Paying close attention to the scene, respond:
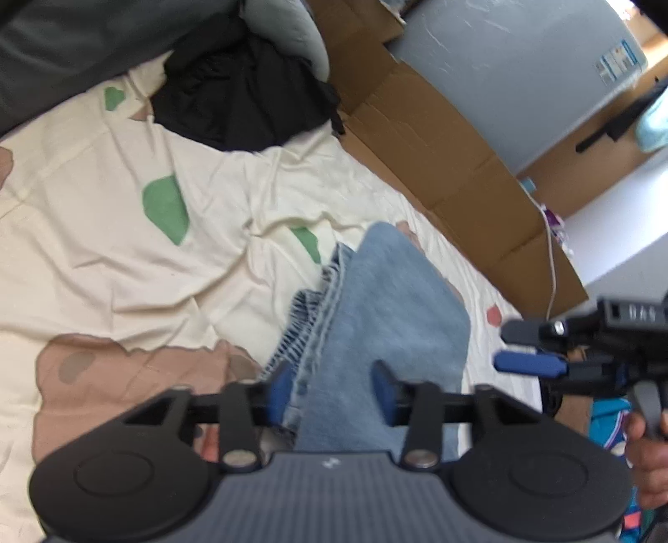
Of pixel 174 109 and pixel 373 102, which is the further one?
pixel 373 102

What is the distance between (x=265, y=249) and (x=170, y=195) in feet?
0.390

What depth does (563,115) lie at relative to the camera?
18.74 inches

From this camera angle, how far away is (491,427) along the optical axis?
0.227 ft

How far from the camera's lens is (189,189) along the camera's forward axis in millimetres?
278

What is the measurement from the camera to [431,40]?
0.488 m

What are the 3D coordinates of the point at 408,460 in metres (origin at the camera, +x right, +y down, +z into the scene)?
(0.017, 0.036, 0.060)

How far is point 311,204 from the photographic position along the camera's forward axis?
0.403 m

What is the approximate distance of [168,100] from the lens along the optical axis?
30.2cm

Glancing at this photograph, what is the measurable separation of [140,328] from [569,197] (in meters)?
1.132

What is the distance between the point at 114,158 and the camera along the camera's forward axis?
0.247 meters

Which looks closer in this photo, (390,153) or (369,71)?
(369,71)

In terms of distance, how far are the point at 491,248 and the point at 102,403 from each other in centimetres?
78.3

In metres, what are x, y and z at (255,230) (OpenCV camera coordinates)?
(-0.083, -0.070, 0.332)

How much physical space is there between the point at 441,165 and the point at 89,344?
712 millimetres

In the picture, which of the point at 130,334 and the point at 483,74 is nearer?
the point at 130,334

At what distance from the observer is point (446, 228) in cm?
71.2
